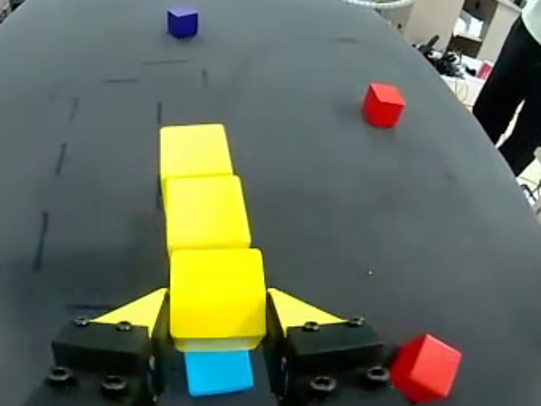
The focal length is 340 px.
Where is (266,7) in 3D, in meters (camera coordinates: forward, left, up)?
(0.472, -0.003, 0.311)

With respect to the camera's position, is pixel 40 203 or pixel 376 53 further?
pixel 376 53

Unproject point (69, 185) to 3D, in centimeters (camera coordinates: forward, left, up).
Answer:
(22.0, 15.1, 1.0)

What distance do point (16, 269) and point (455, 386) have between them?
30.5cm

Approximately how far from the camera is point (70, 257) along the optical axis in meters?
0.189

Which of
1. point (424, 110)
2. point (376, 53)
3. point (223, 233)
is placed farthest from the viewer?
point (376, 53)

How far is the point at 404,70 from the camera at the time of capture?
412mm

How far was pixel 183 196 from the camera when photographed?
4.95 inches

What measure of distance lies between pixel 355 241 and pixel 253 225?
7.4 centimetres

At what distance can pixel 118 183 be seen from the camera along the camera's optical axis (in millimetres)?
231

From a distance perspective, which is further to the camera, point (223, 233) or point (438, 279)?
point (438, 279)

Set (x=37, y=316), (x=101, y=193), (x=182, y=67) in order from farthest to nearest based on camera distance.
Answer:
(x=182, y=67) > (x=101, y=193) > (x=37, y=316)

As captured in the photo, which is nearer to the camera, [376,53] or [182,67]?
[182,67]

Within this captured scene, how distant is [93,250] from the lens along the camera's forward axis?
196 mm

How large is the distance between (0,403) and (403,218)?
1.012 feet

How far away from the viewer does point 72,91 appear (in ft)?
0.935

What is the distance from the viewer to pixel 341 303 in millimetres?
206

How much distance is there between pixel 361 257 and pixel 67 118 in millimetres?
278

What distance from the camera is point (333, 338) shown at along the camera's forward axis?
0.077 m

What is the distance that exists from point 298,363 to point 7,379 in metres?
0.181

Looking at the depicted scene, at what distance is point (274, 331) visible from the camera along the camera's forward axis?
93 millimetres

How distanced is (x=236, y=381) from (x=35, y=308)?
0.427 ft

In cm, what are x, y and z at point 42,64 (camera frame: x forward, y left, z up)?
(30.8, 27.0, 16.3)
